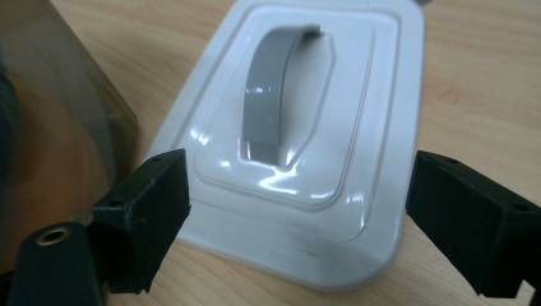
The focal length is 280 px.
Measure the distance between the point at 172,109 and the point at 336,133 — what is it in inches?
4.82

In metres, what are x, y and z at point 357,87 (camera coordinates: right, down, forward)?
(0.062, -0.046, 0.196)

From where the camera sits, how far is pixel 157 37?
0.27 m

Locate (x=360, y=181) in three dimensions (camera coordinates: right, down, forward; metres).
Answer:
(0.055, 0.018, 0.167)

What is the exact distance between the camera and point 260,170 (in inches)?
6.96

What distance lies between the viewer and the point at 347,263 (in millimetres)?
152

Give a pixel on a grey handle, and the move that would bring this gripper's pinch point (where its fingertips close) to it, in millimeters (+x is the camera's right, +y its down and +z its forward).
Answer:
(274, 96), offset (-6, -39, 49)

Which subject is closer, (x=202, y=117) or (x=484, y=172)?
(x=484, y=172)

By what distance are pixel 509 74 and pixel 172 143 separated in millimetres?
243

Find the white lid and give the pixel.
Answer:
(357, 147)

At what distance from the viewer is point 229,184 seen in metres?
0.18

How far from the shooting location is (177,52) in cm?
25.6

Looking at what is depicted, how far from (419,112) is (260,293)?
156 mm

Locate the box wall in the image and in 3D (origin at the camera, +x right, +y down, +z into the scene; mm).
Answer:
[56, 120], at (-109, -16, 141)

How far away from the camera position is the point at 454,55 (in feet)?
0.69

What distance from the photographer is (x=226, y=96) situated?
21.3 cm

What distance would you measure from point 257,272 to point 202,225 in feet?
0.14

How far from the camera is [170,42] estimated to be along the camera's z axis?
26.4cm

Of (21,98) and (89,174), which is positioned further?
(89,174)

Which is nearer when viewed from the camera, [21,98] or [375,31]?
[21,98]
